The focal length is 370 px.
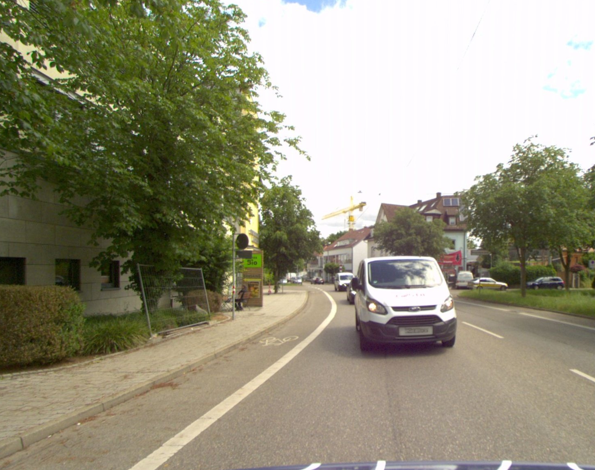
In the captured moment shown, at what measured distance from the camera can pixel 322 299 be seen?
26260mm

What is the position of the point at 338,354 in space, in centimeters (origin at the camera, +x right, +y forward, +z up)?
(92, 778, -257)

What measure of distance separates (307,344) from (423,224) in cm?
3198

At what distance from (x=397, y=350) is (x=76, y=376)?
5988mm

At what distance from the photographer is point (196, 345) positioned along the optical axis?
401 inches

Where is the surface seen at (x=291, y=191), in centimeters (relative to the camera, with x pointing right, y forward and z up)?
(-8, 3673, 400)

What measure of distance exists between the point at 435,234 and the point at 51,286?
3438cm

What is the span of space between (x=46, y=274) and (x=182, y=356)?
4251mm

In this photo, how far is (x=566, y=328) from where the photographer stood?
9677 millimetres

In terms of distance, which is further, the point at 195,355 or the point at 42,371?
the point at 195,355

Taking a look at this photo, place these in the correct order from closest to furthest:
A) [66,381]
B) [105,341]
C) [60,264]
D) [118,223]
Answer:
1. [66,381]
2. [105,341]
3. [118,223]
4. [60,264]

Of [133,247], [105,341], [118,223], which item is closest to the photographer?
[105,341]

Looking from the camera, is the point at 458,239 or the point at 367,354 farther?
the point at 458,239

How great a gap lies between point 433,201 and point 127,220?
163 ft

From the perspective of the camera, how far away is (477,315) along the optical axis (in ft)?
43.1

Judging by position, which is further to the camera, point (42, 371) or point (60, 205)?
point (60, 205)

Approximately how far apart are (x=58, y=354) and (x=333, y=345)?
17.0 ft

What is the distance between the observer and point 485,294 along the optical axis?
23.1 metres

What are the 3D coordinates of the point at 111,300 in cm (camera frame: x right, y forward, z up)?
(-547, 1292, -210)

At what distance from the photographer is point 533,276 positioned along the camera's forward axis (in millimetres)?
35521

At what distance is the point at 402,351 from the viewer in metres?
7.35

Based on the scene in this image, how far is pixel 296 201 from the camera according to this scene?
1309 inches

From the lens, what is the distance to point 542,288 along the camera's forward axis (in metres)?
27.7
